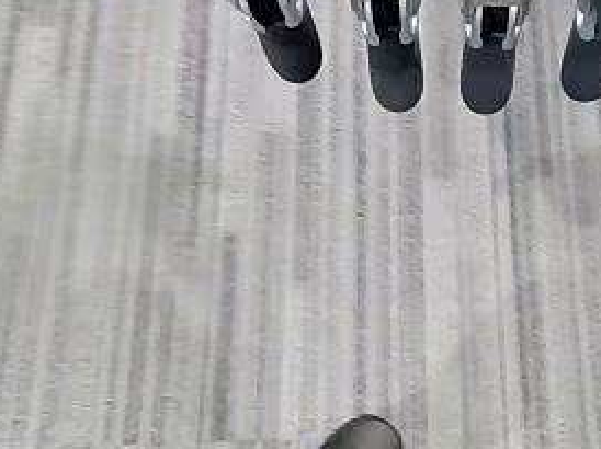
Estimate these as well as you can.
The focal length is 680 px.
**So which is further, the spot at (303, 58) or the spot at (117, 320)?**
The spot at (117, 320).

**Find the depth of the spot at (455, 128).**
Approx. 601mm.

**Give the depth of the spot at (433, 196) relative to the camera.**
Approx. 589mm.

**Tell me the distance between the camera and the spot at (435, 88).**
Approx. 611mm.

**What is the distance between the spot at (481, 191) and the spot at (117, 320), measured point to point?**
Approx. 313mm.

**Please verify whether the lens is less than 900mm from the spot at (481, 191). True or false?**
True.

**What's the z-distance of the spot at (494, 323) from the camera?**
Approx. 562mm.

